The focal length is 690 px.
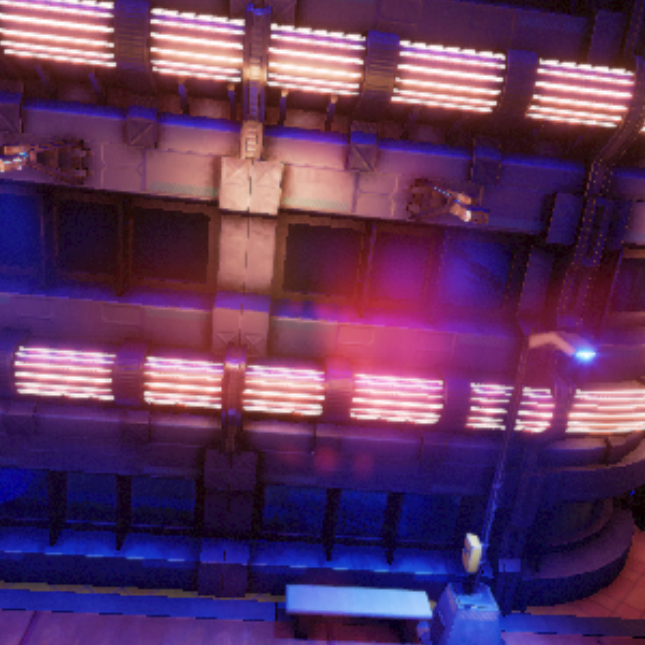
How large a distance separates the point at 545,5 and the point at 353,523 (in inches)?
363

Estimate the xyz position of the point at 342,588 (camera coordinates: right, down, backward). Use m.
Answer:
(0.36, 4.67, -11.73)

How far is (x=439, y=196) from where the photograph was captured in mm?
9283

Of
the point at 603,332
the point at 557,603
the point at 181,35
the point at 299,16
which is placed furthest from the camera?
the point at 557,603

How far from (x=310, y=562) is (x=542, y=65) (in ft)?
29.4

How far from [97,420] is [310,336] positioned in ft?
12.4

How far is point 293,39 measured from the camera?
9014mm

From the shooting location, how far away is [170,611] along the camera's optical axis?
11.7 metres

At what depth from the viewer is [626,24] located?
9.84 m

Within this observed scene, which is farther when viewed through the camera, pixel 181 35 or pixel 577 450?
pixel 577 450

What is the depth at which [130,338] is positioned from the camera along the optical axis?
35.6ft

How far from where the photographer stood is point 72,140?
9.91 meters

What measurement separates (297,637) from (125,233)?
7.28 metres

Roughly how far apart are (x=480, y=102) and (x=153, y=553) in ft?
30.2

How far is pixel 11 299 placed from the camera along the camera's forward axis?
10.6 meters

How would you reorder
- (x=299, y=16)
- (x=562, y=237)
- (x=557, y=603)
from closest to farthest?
(x=299, y=16) → (x=562, y=237) → (x=557, y=603)

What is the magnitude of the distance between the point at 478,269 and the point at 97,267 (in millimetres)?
6266

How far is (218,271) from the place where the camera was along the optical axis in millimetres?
11083

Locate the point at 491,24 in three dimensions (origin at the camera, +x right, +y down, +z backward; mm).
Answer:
(2348, -4105, -9911)

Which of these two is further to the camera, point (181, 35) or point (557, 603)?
point (557, 603)

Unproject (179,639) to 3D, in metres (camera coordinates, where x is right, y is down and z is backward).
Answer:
(-2.39, 5.31, -11.12)

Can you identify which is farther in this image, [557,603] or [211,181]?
[557,603]

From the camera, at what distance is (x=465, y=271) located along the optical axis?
38.2ft
